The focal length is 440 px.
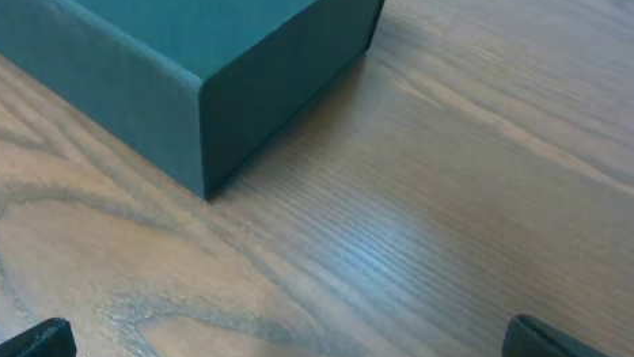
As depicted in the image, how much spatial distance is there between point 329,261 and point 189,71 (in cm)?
11.6

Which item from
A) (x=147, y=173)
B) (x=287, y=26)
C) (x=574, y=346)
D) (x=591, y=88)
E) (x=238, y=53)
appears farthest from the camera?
(x=591, y=88)

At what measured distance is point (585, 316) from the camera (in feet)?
0.770

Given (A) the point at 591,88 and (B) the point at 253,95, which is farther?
(A) the point at 591,88

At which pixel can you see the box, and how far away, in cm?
(178, 91), 17.7 cm

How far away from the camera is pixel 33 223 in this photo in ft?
0.686

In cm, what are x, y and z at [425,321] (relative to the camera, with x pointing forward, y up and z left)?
(21.7, -7.0, -5.3)

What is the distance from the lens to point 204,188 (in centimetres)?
22.4

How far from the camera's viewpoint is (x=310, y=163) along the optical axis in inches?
10.35

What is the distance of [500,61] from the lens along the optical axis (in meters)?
0.355

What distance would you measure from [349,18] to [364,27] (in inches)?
1.52

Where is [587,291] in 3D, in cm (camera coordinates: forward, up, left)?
(24.4, -6.0, -14.4)

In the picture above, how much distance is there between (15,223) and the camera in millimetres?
207

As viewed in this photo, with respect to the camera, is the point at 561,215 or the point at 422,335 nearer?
the point at 422,335

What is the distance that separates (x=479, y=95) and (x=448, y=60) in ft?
0.131

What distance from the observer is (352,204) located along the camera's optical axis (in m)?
0.251

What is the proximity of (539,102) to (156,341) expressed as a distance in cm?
30.2

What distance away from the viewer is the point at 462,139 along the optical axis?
0.974 feet
